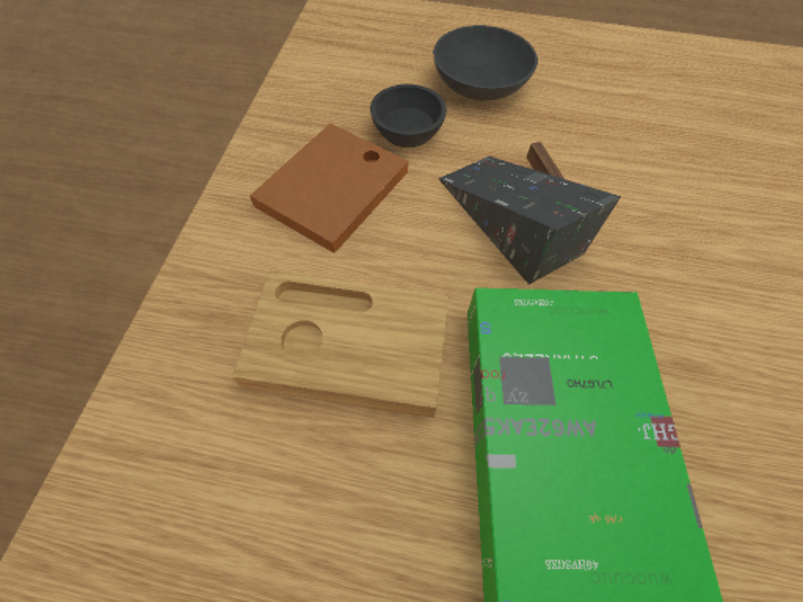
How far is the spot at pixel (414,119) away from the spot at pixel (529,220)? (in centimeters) 19.9
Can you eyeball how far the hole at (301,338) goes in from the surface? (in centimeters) 0.8
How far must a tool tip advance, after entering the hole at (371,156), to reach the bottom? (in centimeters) 1.1
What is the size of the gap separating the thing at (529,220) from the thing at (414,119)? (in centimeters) 4.1
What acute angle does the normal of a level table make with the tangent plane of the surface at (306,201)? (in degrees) 90
